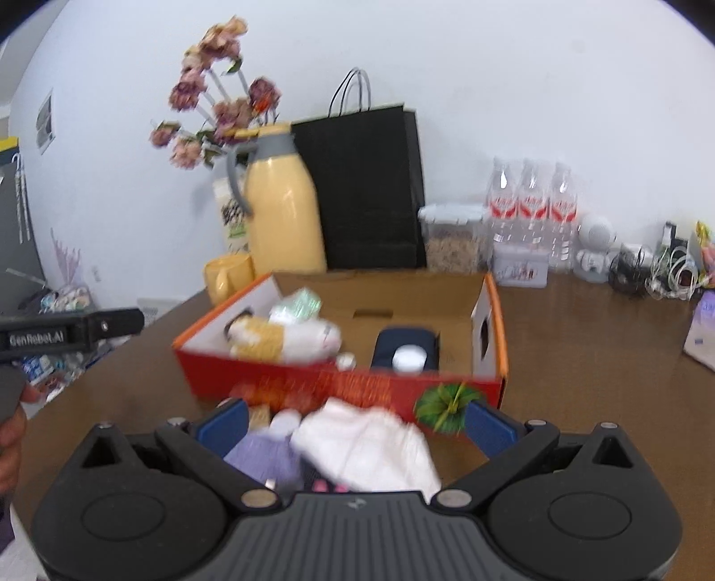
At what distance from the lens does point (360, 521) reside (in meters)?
0.050

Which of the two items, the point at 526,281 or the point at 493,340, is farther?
the point at 526,281

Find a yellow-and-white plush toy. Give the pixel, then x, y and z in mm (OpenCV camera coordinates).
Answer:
(281,339), at (-79, 18, 337)

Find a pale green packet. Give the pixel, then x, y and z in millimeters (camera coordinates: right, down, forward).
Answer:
(296,306), at (-78, -20, 422)

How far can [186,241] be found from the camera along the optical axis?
0.974 m

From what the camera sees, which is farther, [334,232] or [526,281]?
[334,232]

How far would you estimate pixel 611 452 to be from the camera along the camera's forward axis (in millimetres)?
66

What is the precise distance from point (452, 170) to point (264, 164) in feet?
1.223

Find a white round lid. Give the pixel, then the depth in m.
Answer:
(409, 357), 0.300 m

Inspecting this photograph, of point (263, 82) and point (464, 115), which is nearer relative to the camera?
point (263, 82)

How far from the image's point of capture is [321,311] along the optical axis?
0.509m

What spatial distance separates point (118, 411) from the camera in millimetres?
332

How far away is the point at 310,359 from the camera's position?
0.350m

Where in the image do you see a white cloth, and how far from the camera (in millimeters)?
[370,447], 231 millimeters

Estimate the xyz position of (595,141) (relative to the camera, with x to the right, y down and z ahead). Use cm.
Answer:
(47.6, -36.3, 46.4)

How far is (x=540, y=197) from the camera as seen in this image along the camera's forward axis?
53.7 centimetres

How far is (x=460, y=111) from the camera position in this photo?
54.9cm

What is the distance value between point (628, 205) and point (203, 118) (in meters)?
1.095

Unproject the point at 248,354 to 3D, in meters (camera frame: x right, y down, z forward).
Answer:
(-0.112, 0.033, 0.324)

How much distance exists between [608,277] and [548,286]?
0.556 ft

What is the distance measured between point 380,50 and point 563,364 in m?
0.683
